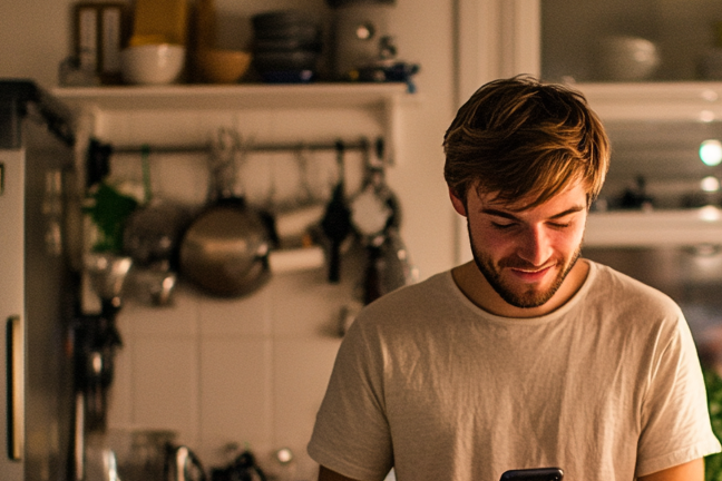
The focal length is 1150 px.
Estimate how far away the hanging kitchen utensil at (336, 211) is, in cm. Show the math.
Endpoints: (341, 140), (332, 283)
Actual size ~ 37.1 cm
Apparent size = sqrt((341 - 332)**2 + (283 - 140)**2) = 143 px
Depth = focal length * actual size / apparent size = 1150 * 37.1 / 143 = 298.4 cm
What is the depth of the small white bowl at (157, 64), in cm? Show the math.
Endpoints: (122, 65), (184, 63)
Actual size ~ 16.0 cm
Apparent size = sqrt((184 - 122)**2 + (65 - 63)**2) = 62 px
Depth = focal length * actual size / apparent size = 1150 * 16.0 / 62 = 296.8 cm
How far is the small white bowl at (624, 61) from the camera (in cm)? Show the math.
Endpoints: (597, 58), (660, 58)
Actual size ~ 16.8 cm
Apparent size = 660 - 597 = 63 px
Depth = focal length * actual size / apparent size = 1150 * 16.8 / 63 = 306.7 cm
